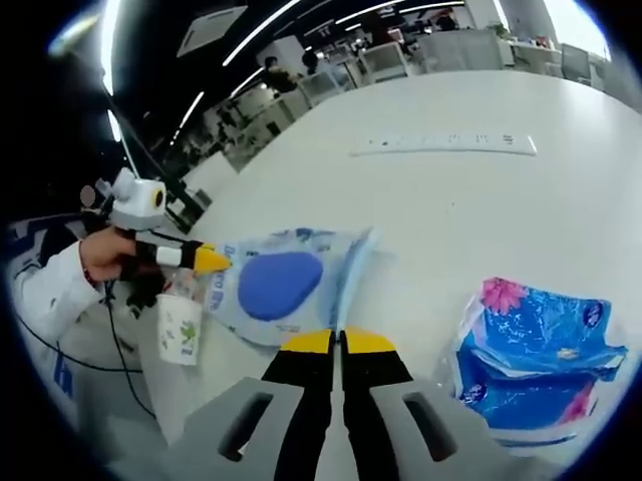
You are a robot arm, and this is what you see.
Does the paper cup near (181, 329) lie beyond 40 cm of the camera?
no
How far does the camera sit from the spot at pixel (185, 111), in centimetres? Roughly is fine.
366 cm
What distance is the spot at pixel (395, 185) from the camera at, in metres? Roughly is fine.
0.24 m
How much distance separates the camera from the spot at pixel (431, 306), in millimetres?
137 mm
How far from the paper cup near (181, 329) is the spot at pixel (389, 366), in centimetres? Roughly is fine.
24 cm
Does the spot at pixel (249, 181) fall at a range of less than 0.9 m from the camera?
yes
